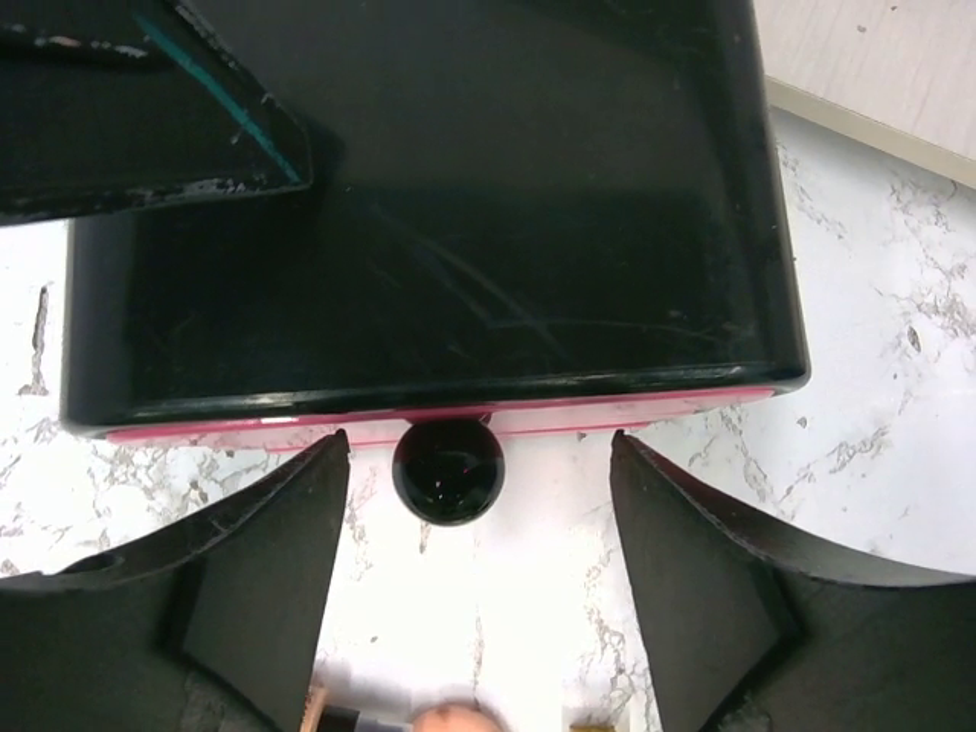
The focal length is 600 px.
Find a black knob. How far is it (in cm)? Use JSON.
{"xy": [449, 461], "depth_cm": 15.4}
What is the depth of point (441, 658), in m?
0.297
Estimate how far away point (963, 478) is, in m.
0.314
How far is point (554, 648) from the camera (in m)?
0.299
